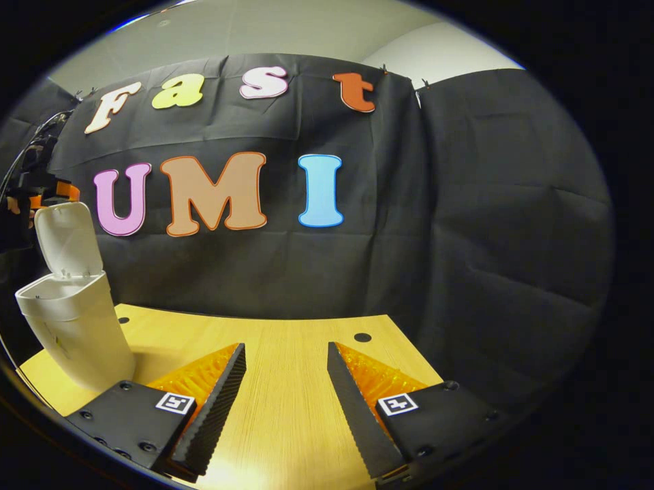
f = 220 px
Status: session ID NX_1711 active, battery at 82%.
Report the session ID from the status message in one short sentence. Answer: The session ID is NX_1711.
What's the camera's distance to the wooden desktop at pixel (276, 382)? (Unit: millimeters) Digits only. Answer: 409
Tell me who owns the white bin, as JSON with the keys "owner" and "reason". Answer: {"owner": null, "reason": "The photo doesn't show who owns the bin."}
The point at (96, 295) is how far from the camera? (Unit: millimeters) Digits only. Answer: 228
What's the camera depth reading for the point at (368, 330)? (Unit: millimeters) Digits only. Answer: 700
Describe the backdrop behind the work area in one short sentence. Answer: The work area is backed by hanging black fabric.
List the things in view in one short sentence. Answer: In view are a white bin with its lid open, colorful cut-out letters, a wooden table, dark curtains and two gripper fingers with black-and-white markers.
